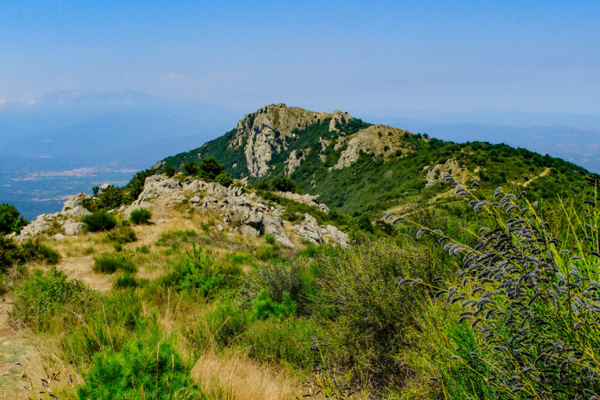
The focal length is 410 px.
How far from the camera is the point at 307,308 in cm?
607

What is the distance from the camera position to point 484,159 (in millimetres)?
47081

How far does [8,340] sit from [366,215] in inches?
1157

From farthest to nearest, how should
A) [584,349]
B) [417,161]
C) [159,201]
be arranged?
[417,161] > [159,201] > [584,349]

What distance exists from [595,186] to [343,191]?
6286cm

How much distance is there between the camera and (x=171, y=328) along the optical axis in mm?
4784

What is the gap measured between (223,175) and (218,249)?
16147mm

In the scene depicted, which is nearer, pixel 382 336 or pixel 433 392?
pixel 433 392

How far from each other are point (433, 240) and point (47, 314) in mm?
5582

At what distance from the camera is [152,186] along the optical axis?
23304mm

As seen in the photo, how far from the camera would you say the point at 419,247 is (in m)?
5.17

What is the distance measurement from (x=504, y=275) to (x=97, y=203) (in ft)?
78.8

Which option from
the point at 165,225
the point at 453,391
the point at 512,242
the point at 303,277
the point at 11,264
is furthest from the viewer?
the point at 165,225

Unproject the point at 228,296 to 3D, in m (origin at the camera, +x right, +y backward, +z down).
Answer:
(-1.24, -6.83, 1.68)

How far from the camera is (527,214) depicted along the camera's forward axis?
7.02 ft

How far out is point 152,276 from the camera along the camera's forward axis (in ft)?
29.1

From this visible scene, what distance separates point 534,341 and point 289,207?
75.6 feet

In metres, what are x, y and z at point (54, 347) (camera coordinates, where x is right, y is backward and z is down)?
(-2.91, -4.56, 1.76)

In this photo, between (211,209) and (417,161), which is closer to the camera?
(211,209)

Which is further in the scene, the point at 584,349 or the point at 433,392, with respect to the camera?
the point at 433,392

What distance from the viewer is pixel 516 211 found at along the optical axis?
1922 mm

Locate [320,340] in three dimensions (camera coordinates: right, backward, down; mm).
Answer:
(225, -4572, 1625)

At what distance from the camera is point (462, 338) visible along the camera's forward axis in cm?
290
